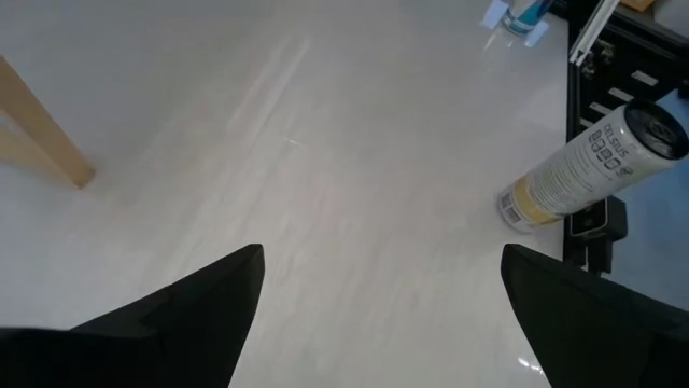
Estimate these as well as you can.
In the comparison between the spot at (102, 30) and the spot at (536, 78), the closer to the camera is the spot at (102, 30).
In the comparison between the spot at (520, 331) and the spot at (140, 254), the closer to the camera is the spot at (140, 254).
In the comparison between the spot at (78, 65) and the spot at (54, 161), the closer to the camera is the spot at (54, 161).
